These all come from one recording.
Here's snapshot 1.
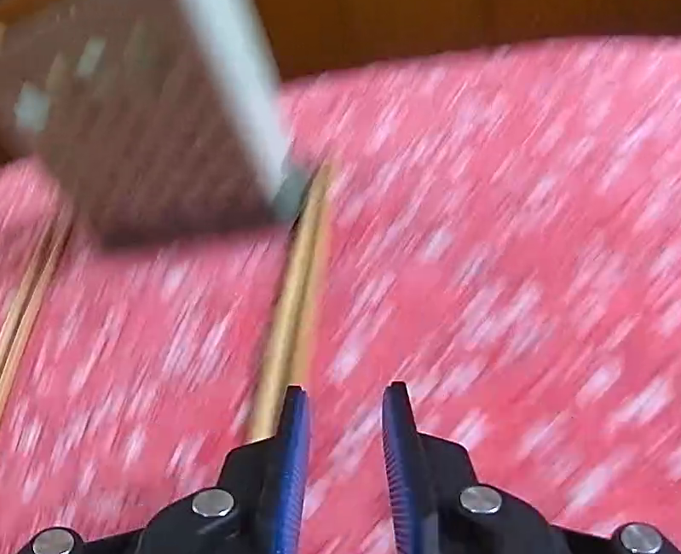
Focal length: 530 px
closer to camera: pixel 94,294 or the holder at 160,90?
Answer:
The closer one is the holder at 160,90.
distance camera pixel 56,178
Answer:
I'd say 24 centimeters.
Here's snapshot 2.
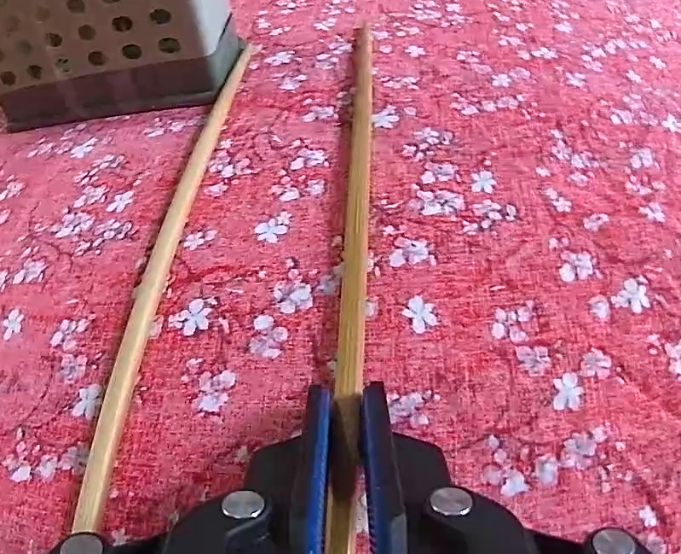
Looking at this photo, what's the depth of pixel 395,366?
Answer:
Approximately 13 centimeters.
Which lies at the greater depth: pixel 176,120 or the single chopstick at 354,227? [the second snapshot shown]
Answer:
The more distant is pixel 176,120.
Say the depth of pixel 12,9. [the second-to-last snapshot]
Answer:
Somewhere near 120 centimeters.
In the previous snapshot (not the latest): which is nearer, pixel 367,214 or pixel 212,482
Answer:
Closer: pixel 212,482
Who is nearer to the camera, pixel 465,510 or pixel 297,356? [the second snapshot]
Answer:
Pixel 465,510 is closer.
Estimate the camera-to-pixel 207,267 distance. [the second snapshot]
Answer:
Roughly 16 centimeters.
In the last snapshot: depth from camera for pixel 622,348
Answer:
About 13 centimeters.
